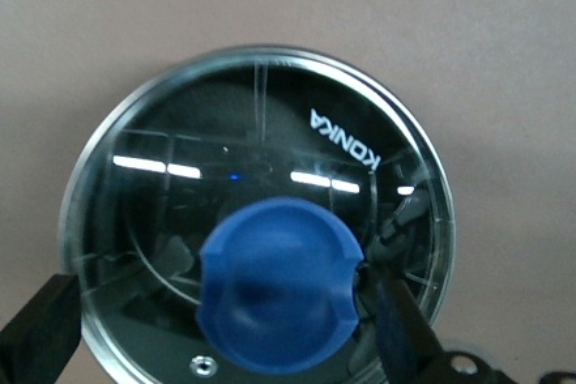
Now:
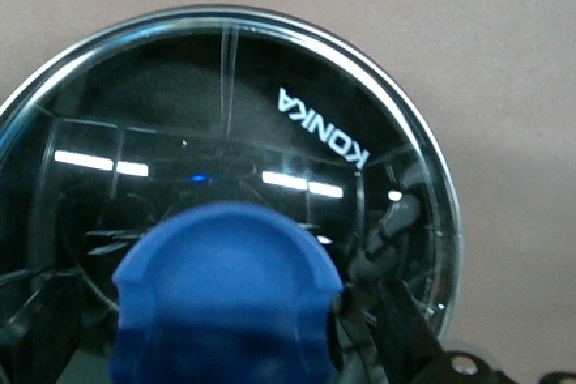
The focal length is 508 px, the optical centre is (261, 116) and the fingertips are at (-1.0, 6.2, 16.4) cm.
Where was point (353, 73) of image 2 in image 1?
[367, 96]
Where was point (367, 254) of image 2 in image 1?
[382, 239]
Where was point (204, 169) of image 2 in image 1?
[243, 170]
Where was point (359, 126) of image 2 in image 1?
[373, 136]
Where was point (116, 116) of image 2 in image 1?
[169, 127]
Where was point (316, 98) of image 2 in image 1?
[339, 116]
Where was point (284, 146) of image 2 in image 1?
[309, 151]
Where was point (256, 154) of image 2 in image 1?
[287, 158]
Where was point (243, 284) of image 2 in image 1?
[292, 255]
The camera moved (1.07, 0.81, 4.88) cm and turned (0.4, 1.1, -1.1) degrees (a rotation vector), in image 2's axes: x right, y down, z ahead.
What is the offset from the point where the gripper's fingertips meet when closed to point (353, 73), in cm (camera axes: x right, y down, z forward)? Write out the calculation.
Match in image 1: (367, 96)
Lens distortion: small
Without the rotation = (367, 96) rotated by (-0.4, -1.1, 1.1) degrees = (357, 102)
Disparity in y = 102 - 73 = 29 px
Pixels from centre = 102 - 116 = -14 px
Depth = (focal length * move down - pixels from centre * move ahead) / disparity = (508 * 0.81 - (-14) * 4.88) / 29 = (411.48 - (-68.32)) / 29 = 479.8 / 29 = 16.5 cm
Right of the camera = (x - centre x) * depth / focal length = (353 - 261) * 16.5 / 508 = 3.0 cm
Down from the camera = (y - centre y) * depth / focal length = (73 - 116) * 16.5 / 508 = -1.4 cm
From the fingertips = (right, down, depth) - fingertips = (3.0, -1.4, 16.5) - (-1.0, 6.2, 16.4) = (4.0, -7.6, 0.1) cm
Between the fingers? no
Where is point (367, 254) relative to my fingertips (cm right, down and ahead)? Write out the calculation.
Match in image 1: (382, 239)
Lens distortion: small, but the point shifts too little to triangulate reliably
Estimated depth ~ 17.9 cm
Right of the camera = (x - centre x) * depth / focal length = (367 - 261) * 17.9 / 508 = 3.7 cm
Down from the camera = (y - centre y) * depth / focal length = (254 - 116) * 17.9 / 508 = 4.9 cm
From the fingertips = (right, down, depth) - fingertips = (3.7, 4.9, 17.9) - (-1.0, 6.2, 16.4) = (4.7, -1.3, 1.5) cm
Between the fingers? no
